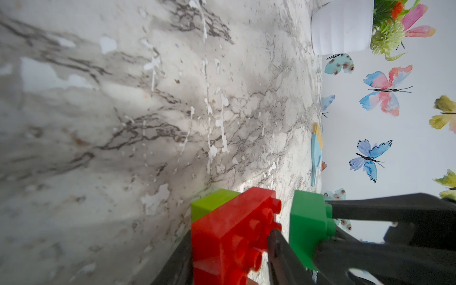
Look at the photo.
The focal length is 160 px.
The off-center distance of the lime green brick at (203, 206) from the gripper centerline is 1.4 cm left.
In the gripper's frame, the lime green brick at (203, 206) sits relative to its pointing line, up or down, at 2.1 cm up.
